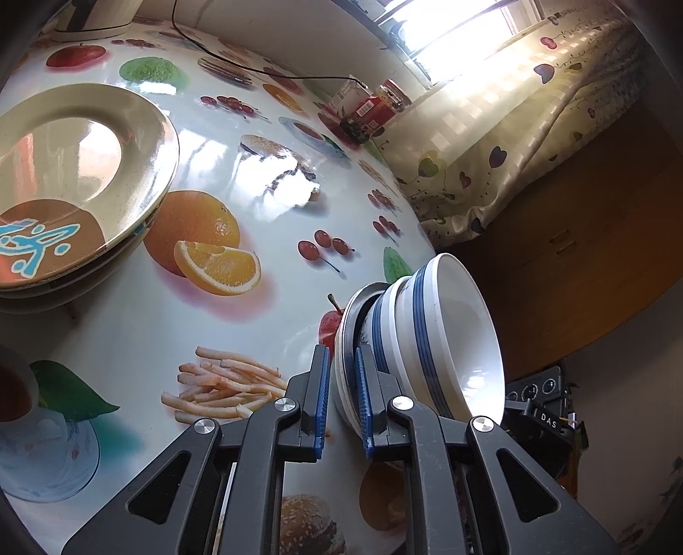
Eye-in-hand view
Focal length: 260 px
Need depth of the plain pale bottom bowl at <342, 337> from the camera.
13.1 cm.
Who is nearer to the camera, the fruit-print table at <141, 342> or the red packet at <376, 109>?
The fruit-print table.
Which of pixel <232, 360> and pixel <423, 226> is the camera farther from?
Pixel <423, 226>.
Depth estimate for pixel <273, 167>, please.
22.0 cm.
